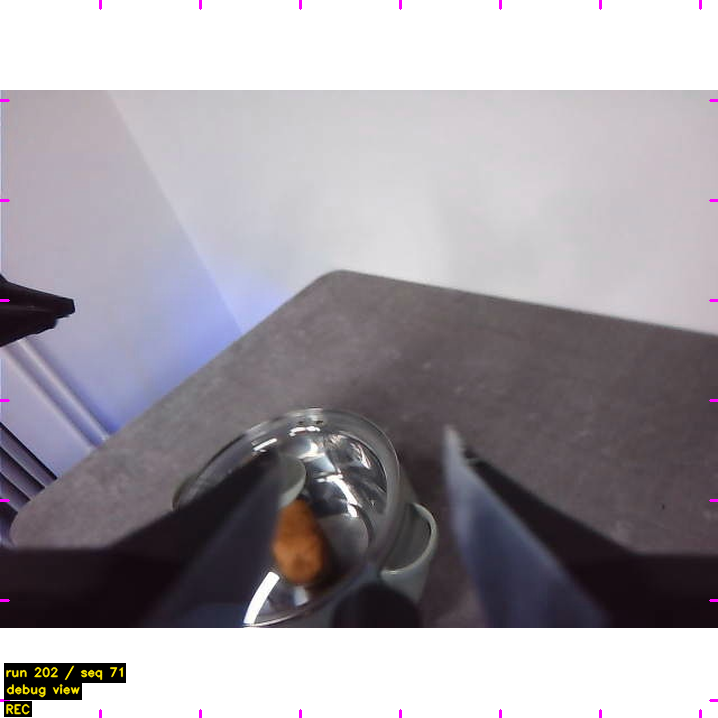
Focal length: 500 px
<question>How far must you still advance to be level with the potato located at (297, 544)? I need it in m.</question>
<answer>0.269 m.</answer>
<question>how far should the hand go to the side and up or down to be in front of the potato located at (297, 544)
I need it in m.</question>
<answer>Left: 0.066 m / down: 0.267 m.</answer>
